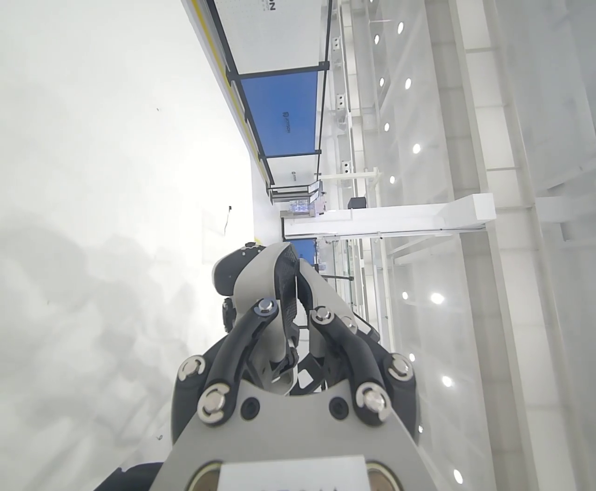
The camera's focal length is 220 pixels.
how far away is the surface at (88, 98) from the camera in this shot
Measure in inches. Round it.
7 inches

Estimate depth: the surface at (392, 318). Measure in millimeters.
4459 millimeters

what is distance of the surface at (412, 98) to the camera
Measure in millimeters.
3585 millimeters

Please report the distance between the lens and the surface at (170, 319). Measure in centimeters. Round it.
26 centimeters

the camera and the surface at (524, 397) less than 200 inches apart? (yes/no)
yes

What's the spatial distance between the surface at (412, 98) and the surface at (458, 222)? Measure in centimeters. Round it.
244 centimeters

